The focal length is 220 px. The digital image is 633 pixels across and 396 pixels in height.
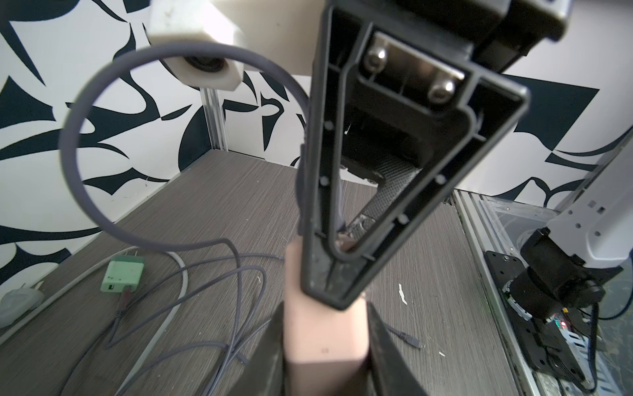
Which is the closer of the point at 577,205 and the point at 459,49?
the point at 459,49

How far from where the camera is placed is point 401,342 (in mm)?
333

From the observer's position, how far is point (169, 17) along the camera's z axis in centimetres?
8.3

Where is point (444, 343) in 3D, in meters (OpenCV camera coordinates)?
(0.186, 0.220, 0.339)

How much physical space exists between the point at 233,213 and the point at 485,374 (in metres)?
0.51

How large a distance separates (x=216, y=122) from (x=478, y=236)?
77.6 centimetres

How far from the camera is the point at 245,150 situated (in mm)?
735

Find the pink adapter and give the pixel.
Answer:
(325,329)

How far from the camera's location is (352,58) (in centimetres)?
6.6

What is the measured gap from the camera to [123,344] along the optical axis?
0.29 meters

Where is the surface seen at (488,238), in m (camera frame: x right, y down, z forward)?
(0.390, 0.106, 0.520)

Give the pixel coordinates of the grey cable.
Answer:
(69, 164)

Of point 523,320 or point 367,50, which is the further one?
point 523,320

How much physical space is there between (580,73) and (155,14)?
2.389 feet

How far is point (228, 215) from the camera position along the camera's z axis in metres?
0.49

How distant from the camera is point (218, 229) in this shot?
1.498 feet

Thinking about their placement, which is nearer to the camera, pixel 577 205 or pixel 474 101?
pixel 474 101

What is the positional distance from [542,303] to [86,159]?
2.648ft

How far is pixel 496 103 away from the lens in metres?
0.07
